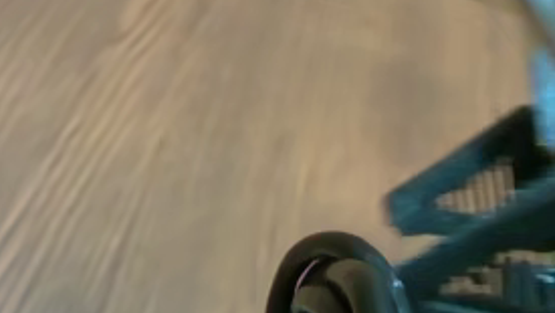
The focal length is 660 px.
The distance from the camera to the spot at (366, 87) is 65.6 centimeters.
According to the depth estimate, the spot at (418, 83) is 68.0 centimeters from the camera.
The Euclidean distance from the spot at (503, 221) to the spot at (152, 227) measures 36.1 centimeters.
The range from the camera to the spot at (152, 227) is 50.5 centimeters.
